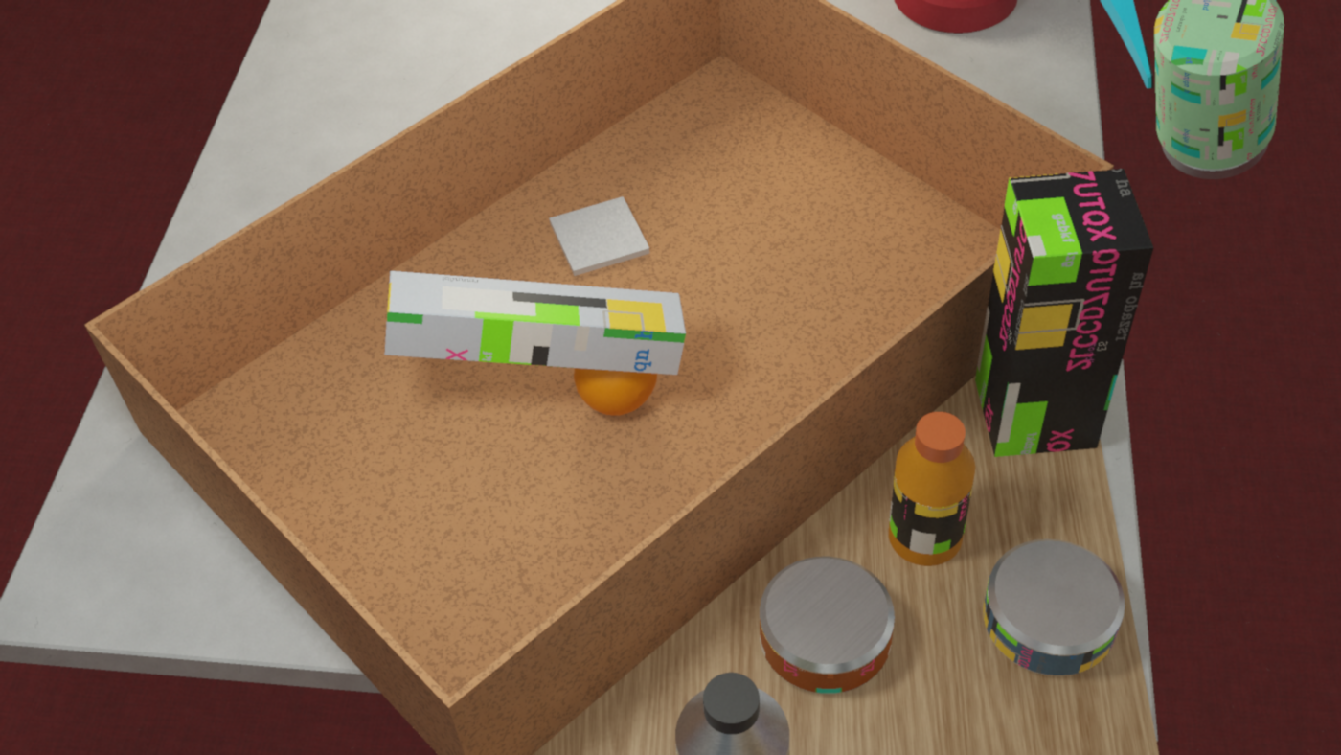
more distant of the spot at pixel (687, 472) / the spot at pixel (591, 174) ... spot at pixel (591, 174)
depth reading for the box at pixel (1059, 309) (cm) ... 95.8
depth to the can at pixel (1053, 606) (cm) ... 95.8
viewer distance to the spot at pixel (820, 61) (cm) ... 126.3
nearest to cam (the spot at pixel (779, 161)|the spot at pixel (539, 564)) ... spot at pixel (539, 564)
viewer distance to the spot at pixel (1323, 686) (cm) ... 163.0
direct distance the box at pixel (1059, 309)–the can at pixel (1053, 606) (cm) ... 18.6
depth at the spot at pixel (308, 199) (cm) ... 110.9
